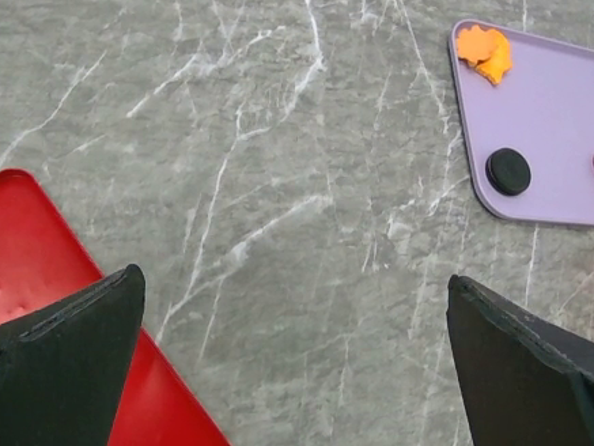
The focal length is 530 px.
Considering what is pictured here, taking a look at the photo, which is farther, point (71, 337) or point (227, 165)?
point (227, 165)

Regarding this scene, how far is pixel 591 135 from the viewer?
1.855ft

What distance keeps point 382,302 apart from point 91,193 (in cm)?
22.9

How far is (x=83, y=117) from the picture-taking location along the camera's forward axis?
38.5 centimetres

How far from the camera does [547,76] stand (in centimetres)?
57.3

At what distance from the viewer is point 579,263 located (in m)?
0.502

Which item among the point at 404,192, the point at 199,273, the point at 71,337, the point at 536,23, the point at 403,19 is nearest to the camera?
the point at 71,337

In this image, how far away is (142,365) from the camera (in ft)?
1.119

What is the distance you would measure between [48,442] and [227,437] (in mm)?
266

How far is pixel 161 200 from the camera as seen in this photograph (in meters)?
0.384

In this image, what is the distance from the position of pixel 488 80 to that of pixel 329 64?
178 mm

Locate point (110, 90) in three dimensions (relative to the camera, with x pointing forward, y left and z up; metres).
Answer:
(0.399, 0.139, 0.099)

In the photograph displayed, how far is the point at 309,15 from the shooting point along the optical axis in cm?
48.9

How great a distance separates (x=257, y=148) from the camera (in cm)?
42.4

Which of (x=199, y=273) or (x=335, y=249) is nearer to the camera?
(x=199, y=273)

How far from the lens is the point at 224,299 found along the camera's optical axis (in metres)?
0.376

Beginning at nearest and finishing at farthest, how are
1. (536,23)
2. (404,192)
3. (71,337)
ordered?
(71,337)
(404,192)
(536,23)

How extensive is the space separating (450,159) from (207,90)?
0.228 metres

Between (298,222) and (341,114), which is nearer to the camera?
(298,222)

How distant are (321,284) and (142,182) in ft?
0.496

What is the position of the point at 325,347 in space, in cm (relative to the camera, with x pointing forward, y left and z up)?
(38.9, -2.1, -9.1)

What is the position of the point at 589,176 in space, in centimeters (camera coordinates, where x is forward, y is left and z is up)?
(54.2, -30.5, 4.9)

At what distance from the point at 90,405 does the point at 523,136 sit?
511 mm
